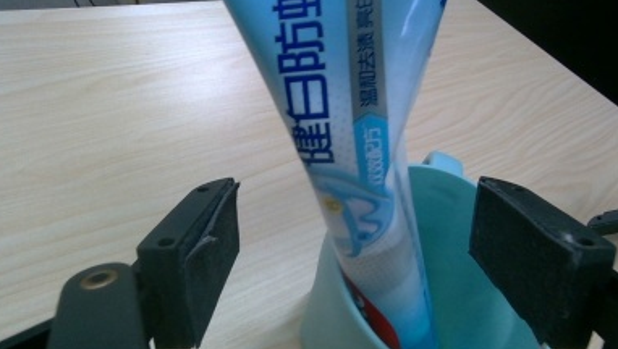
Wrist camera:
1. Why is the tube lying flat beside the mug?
The tube is not lying beside the mug; it is standing upright inside it.
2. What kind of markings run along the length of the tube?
Printed Chinese characters
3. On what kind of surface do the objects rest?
The objects rest on a light-coloured surface with a wood-grain appearance.
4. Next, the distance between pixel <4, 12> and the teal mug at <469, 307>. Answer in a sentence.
It's about 40.9 centimetres.
